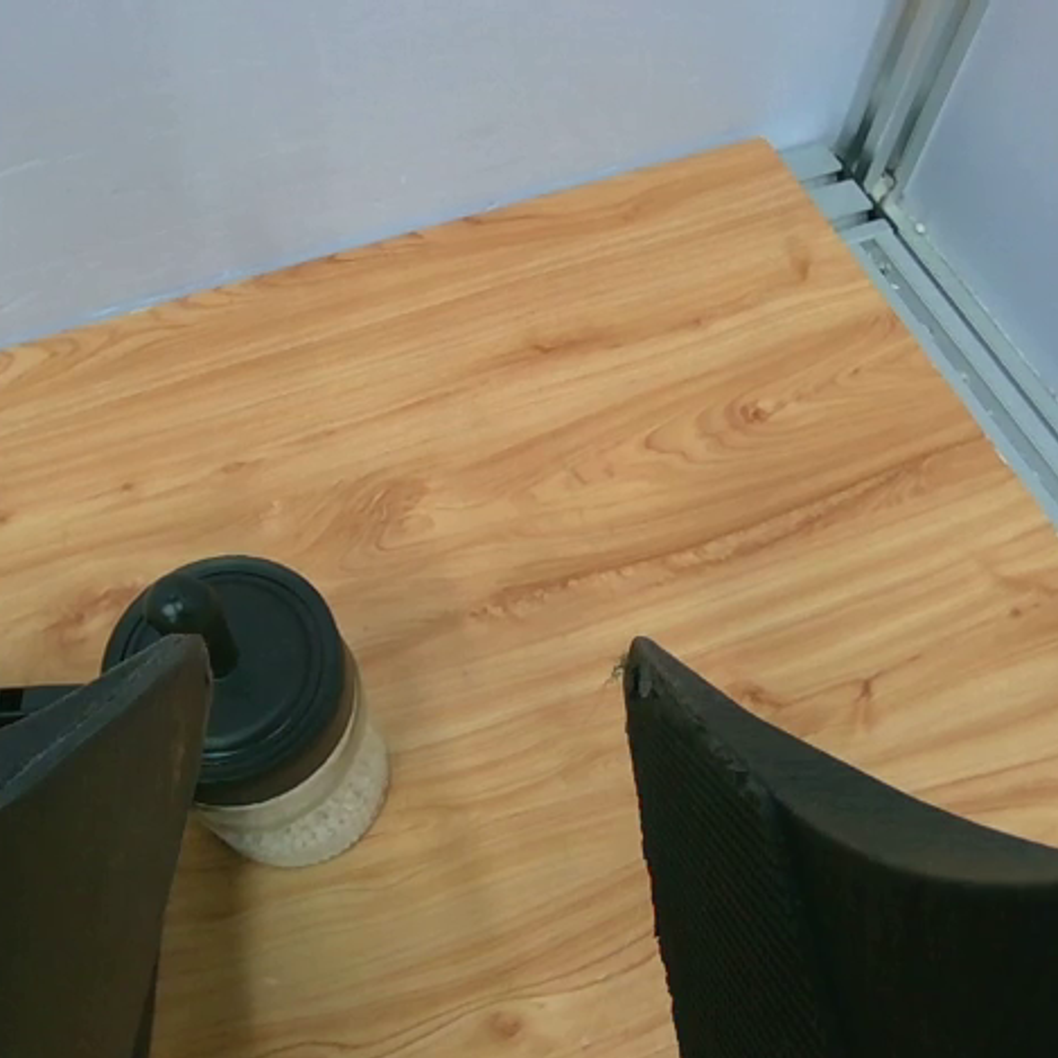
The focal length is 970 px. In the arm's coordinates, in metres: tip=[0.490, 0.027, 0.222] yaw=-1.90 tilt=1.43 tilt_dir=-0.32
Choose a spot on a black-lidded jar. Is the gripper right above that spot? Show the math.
Black-lidded jar: at (289, 790)
Where the gripper would land: (468, 916)
Error right in the picture: about -0.042 m
Error up in the picture: about 0.015 m
Picture right, in the arm's axes = (cos(yaw), sin(yaw)) = (cos(-1.90), sin(-1.90)) = (-0.323, -0.946)
Picture up, in the arm's axes = (-sin(yaw), cos(yaw)) = (0.946, -0.323)
Move = error right * picture right + error up * picture up = -0.042 * (-0.323, -0.946) + 0.015 * (0.946, -0.323) = (0.028, 0.035) m
New position = tip + move = (0.490, 0.027) + (0.028, 0.035) = (0.518, 0.062) m
Length of the move = sqrt(0.028^2 + 0.035^2) = 0.045 m
Lined up (within 0.02 m)? 0.045 >= 0.02, so no
